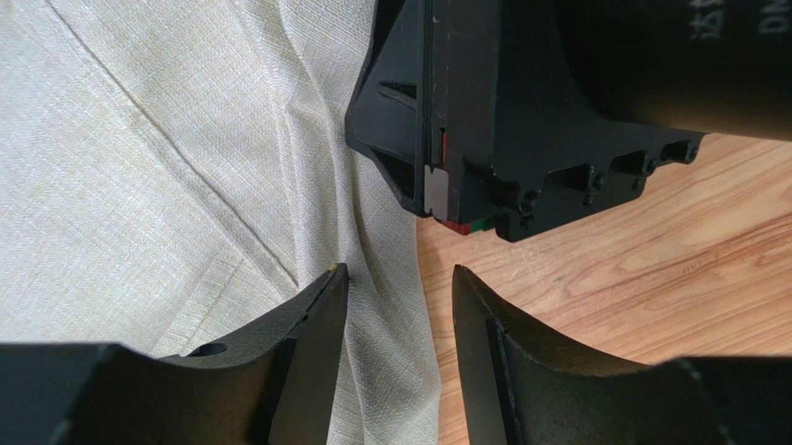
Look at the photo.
**How far is the fingertip position from the cloth at pixel [190, 195]?**
10 centimetres in a straight line.

